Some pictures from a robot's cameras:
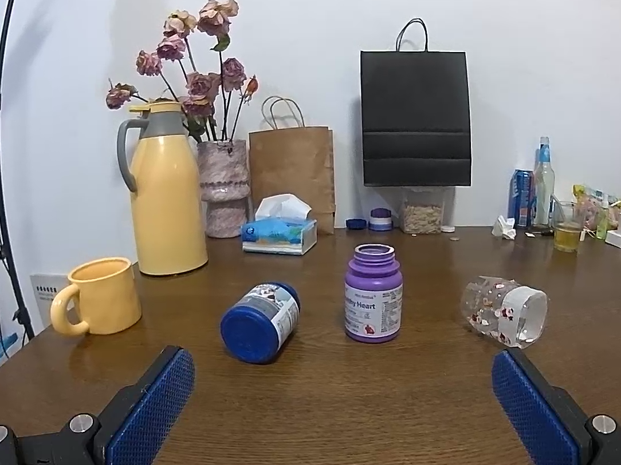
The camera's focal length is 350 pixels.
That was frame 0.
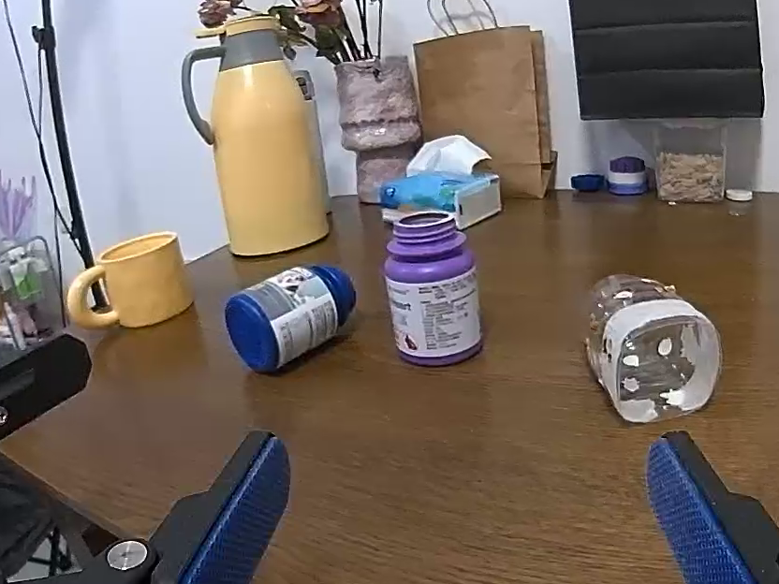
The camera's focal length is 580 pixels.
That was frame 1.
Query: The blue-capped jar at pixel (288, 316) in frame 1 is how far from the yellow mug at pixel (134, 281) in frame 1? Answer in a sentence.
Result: That's roughly 237 millimetres.
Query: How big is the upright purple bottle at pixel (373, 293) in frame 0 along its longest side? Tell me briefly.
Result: Estimated 109 millimetres.
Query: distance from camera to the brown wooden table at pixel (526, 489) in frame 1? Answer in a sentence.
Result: It's about 275 millimetres away.
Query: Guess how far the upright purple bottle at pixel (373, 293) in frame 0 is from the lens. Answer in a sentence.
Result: The depth is 361 millimetres.
